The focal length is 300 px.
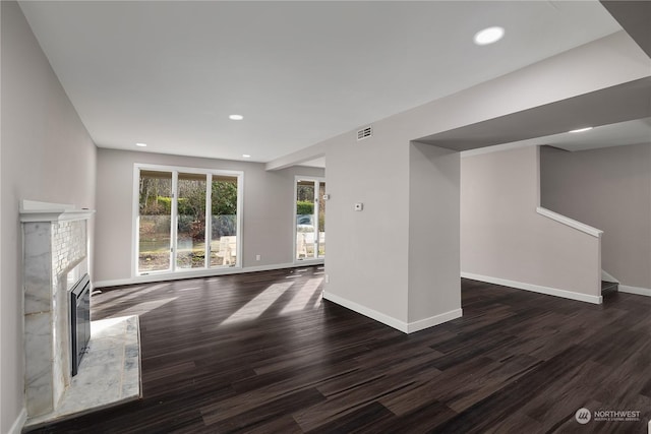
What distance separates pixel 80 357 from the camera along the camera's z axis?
109 inches

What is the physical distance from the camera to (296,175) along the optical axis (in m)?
7.73

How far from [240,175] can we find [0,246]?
550 centimetres

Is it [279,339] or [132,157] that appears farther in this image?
[132,157]

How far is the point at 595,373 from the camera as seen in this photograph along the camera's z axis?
2.62 m

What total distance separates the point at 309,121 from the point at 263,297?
9.51 ft

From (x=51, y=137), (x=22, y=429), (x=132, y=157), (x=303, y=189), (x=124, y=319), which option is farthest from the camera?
(x=303, y=189)

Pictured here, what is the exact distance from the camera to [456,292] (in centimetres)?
401

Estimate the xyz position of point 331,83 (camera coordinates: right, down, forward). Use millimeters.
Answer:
(53, -1253, 2809)

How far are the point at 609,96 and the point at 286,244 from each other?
6426 millimetres

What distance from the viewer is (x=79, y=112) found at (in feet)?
11.9

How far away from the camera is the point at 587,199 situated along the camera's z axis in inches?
235

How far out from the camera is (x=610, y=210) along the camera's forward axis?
5.67 meters

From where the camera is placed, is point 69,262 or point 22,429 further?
point 69,262

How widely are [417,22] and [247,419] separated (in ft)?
9.35

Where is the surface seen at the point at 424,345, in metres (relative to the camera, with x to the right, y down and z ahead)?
(1.05, 1.36, 3.17)

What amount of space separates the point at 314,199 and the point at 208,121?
4460 mm

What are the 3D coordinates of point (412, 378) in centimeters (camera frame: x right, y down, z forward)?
(74, 137, 253)

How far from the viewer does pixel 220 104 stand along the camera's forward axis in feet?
10.9

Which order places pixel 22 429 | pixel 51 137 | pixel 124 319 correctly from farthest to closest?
1. pixel 124 319
2. pixel 51 137
3. pixel 22 429

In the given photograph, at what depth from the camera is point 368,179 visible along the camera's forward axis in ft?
13.3

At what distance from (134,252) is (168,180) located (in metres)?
1.58

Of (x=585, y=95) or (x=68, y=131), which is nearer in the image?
(x=585, y=95)
